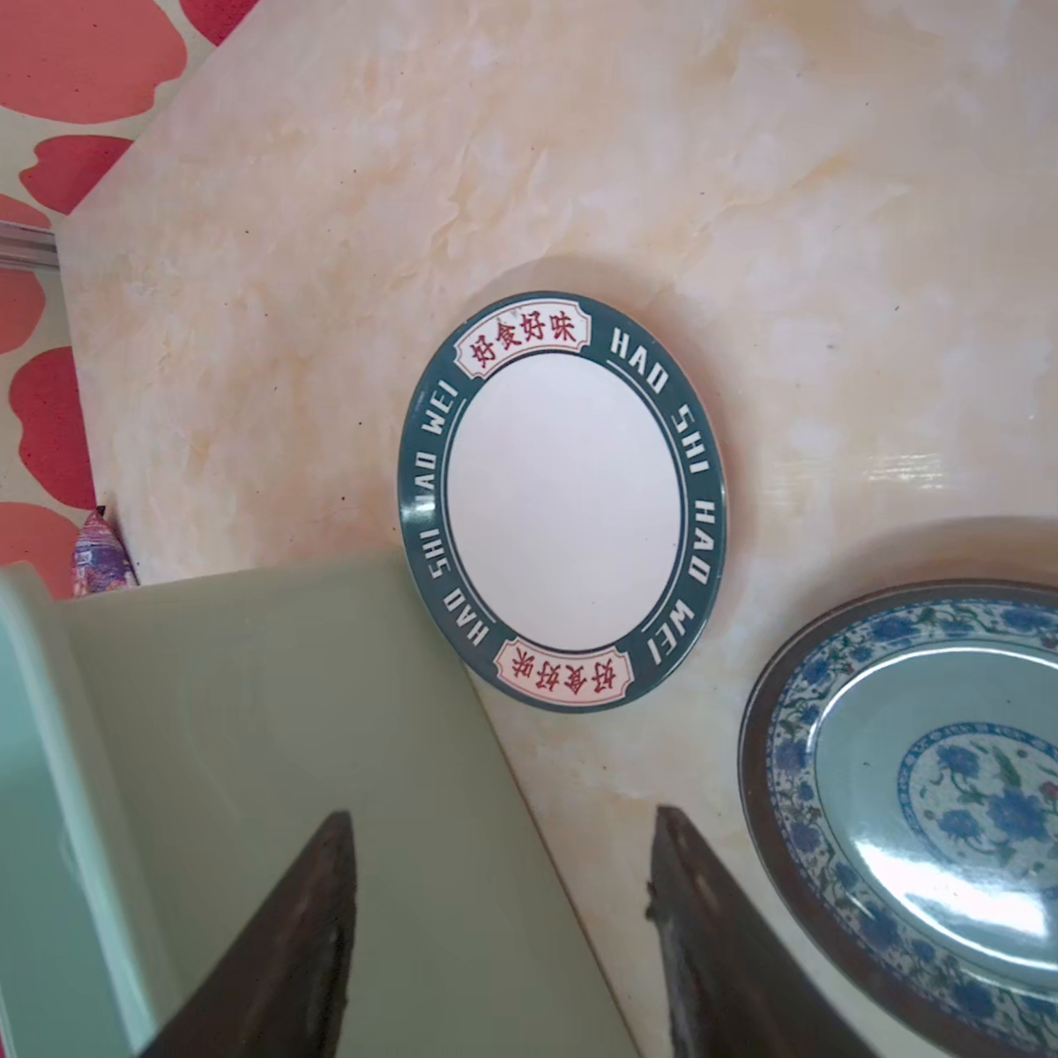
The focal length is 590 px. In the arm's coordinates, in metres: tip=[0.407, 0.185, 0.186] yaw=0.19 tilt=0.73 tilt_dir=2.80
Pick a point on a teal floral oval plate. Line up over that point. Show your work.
Teal floral oval plate: pixel (1041, 813)
Going straight down, the gripper lands at: (773, 607)
Gap right in the image ≈ 0.082 m
Gap up in the image ≈ -0.047 m
Image right, in the arm's axes = (cos(yaw), sin(yaw)) = (cos(0.19), sin(0.19)) = (0.982, 0.189)
Image up, in the arm's axes = (-sin(yaw), cos(yaw)) = (-0.189, 0.982)
Move = gap right · image right + gap up · image up = 0.082 · (0.982, 0.189) + (-0.047) · (-0.189, 0.982) = (0.089, -0.031) m
New position = tip + move = (0.407, 0.185) + (0.089, -0.031) = (0.496, 0.154) m
Distance to move = √(0.089² + (-0.031)²) = 0.094 m
Lined up to begin with (within 0.02 m)? 0.094 ≥ 0.02, so no
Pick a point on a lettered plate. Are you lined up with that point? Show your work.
Lettered plate: pixel (559, 460)
Going straight down, the gripper lands at: (773, 607)
Gap right in the image ≈ -0.099 m
Gap up in the image ≈ 0.052 m
Image right, in the arm's axes = (cos(yaw), sin(yaw)) = (cos(0.19), sin(0.19)) = (0.982, 0.189)
Image up, in the arm's axes = (-sin(yaw), cos(yaw)) = (-0.189, 0.982)
Move = gap right · image right + gap up · image up = -0.099 · (0.982, 0.189) + 0.052 · (-0.189, 0.982) = (-0.107, 0.032) m
New position = tip + move = (0.407, 0.185) + (-0.107, 0.032) = (0.300, 0.217) m
Distance to move = √((-0.107)² + 0.032²) = 0.112 m
Lined up (within 0.02 m)? 0.112 ≥ 0.02, so no
